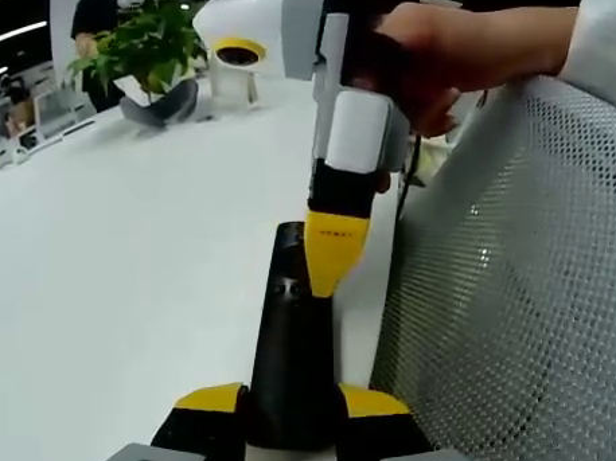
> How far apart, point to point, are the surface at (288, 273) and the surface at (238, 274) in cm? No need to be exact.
4 cm
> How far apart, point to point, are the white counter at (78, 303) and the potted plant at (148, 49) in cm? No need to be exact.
54 cm
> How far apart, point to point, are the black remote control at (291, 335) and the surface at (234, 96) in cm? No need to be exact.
54 cm
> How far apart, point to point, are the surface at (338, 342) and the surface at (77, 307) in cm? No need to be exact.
18 cm
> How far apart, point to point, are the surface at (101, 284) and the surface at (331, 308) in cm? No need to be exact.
17 cm
